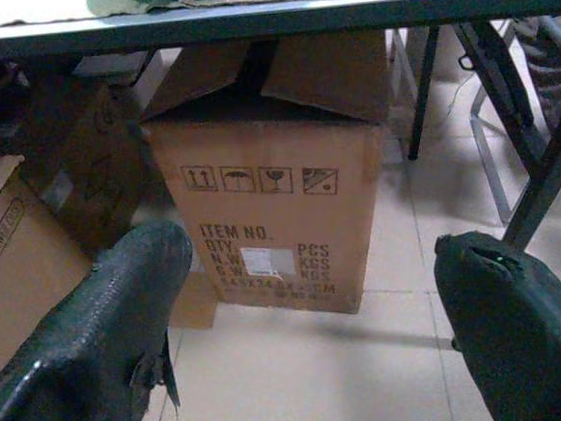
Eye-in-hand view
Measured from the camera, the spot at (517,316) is 7 cm away.
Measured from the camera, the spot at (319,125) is 49 cm away.
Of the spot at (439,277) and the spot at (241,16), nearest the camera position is the spot at (439,277).
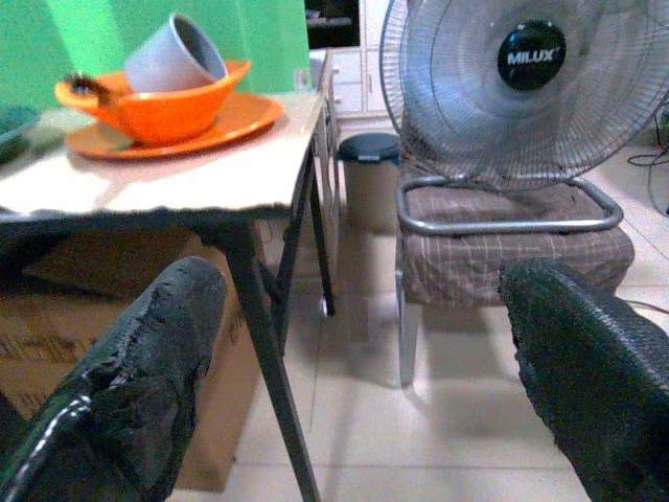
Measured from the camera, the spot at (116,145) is 43 cm away.
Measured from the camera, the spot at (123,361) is 6 cm away.
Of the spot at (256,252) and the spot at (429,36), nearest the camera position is the spot at (256,252).
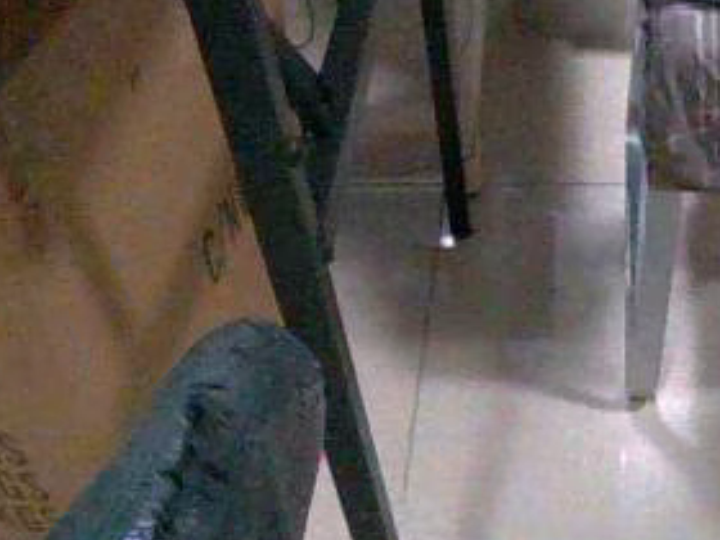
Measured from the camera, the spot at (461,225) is 112 cm away.
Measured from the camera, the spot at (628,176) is 108 cm away.
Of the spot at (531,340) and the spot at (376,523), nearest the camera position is the spot at (376,523).
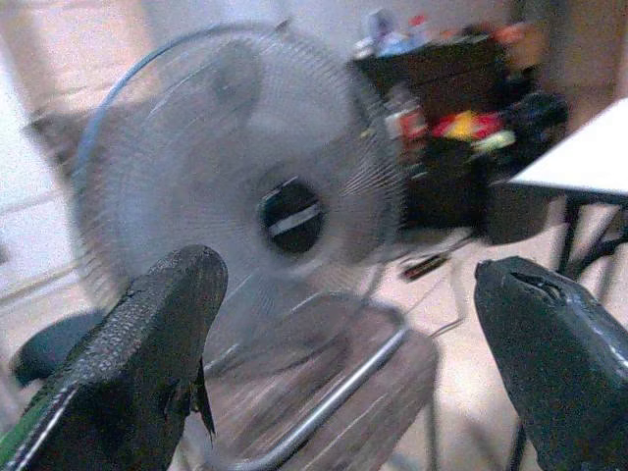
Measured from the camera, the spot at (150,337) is 6 cm away.
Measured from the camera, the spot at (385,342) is 65 cm away.
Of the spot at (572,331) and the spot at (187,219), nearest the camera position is the spot at (572,331).
